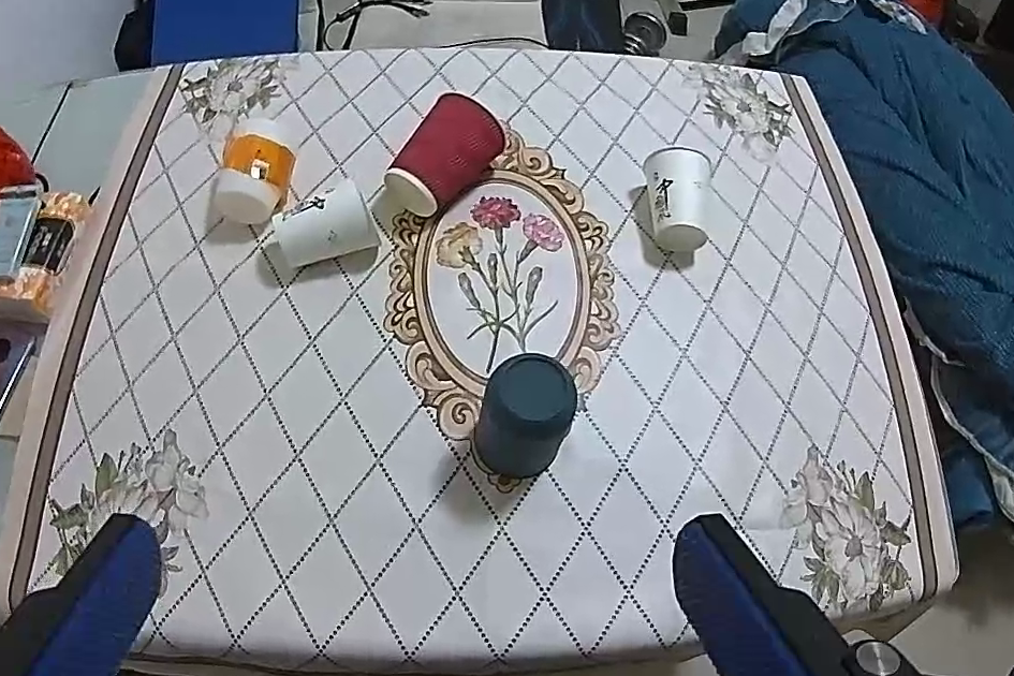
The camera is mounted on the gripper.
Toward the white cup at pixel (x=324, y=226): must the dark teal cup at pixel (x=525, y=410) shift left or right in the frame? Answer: left
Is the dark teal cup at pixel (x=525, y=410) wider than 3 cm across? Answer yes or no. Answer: yes
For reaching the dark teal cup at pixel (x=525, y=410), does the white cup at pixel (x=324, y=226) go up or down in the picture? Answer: down
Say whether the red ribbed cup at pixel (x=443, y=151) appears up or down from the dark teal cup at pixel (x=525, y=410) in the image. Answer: up
